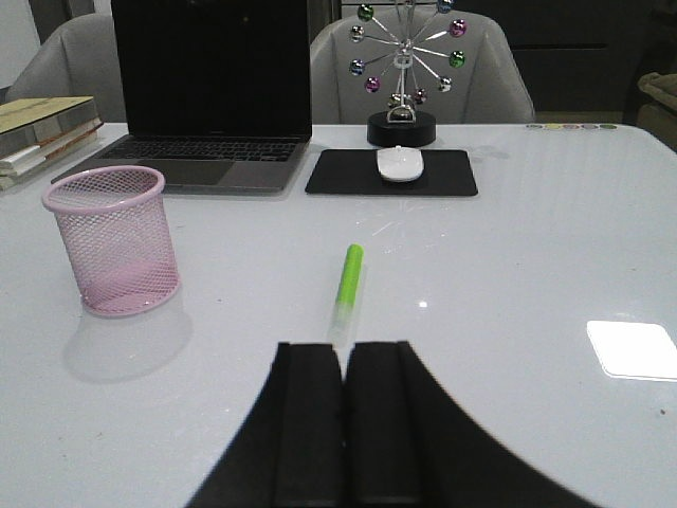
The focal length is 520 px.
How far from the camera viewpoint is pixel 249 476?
7.4 cm

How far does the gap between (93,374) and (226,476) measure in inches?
13.27

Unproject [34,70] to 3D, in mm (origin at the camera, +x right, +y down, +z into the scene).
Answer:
(-644, -367, 1125)

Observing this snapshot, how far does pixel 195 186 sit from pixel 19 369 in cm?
31.6

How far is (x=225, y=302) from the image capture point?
1.441ft

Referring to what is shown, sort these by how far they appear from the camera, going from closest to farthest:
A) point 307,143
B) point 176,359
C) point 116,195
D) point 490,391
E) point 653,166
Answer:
point 490,391 → point 176,359 → point 116,195 → point 653,166 → point 307,143

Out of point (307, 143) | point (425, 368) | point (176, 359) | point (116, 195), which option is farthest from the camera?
point (307, 143)

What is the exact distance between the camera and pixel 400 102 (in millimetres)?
777

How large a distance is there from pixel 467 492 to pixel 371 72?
3.342 feet

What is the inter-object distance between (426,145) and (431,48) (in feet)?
1.016

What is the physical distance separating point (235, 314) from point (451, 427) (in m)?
0.353

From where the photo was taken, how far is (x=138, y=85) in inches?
32.21

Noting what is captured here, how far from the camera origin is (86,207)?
37.3 cm

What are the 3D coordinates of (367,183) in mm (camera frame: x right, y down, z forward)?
(40, -73, 652)

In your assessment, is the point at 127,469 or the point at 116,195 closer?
the point at 127,469

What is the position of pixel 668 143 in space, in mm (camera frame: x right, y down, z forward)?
(873, -258, 1379)

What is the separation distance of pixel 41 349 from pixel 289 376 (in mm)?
362

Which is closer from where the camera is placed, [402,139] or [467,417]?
[467,417]

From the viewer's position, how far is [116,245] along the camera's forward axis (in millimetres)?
397

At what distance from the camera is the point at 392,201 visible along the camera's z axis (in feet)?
1.988

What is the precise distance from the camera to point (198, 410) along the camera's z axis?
335 mm

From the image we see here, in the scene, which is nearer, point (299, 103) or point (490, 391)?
point (490, 391)

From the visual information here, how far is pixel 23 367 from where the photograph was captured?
37.6cm
